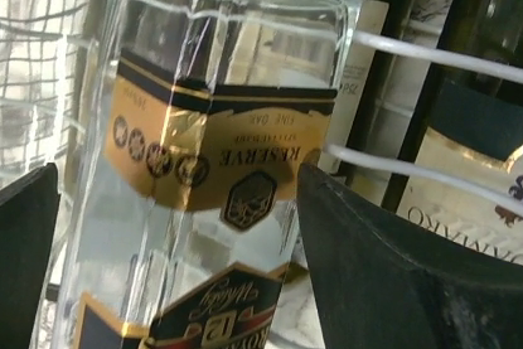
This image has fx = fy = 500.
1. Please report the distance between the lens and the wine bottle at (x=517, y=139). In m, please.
0.157
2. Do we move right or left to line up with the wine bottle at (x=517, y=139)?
right
